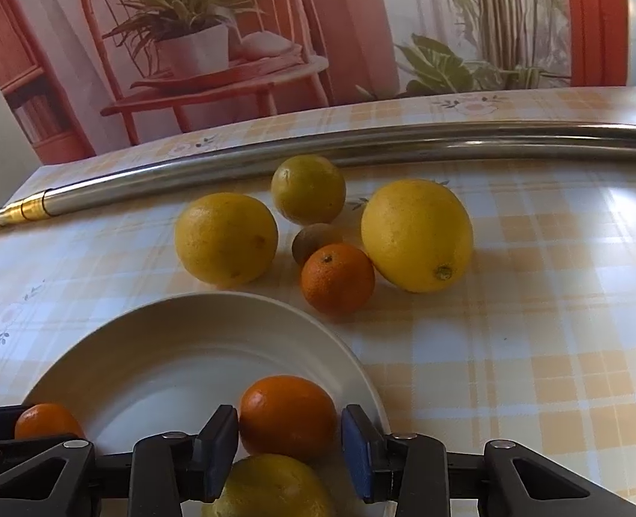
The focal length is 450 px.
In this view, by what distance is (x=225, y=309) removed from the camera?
0.728 feet

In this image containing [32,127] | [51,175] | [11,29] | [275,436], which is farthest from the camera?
[32,127]

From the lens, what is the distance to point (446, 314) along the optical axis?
0.22 m

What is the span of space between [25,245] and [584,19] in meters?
0.79

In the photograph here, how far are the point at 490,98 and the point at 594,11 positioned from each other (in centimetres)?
35.1

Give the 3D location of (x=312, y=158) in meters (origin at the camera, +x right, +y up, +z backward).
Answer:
(-0.003, 0.063, -0.281)

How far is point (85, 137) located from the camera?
86.6 centimetres

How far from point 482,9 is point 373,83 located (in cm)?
22.5

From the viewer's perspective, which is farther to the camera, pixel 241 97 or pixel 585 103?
pixel 241 97

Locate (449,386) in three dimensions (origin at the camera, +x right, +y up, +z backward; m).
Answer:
(0.059, -0.056, -0.189)

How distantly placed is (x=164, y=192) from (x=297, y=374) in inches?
9.55

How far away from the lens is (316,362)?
0.631ft

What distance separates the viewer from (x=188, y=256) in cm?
24.6

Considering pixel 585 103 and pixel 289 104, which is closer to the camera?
pixel 585 103

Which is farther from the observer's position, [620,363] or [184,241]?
[184,241]

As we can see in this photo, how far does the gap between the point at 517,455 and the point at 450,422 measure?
10.1 cm

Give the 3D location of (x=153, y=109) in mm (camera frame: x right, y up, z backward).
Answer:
(-315, 299, -810)

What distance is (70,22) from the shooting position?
67.9cm

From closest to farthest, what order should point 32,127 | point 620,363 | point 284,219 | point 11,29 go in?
point 620,363, point 284,219, point 11,29, point 32,127

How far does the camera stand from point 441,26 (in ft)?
2.00

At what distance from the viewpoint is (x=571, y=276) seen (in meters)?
0.22

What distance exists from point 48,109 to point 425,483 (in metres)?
1.03

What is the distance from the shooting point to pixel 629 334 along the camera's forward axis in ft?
0.60
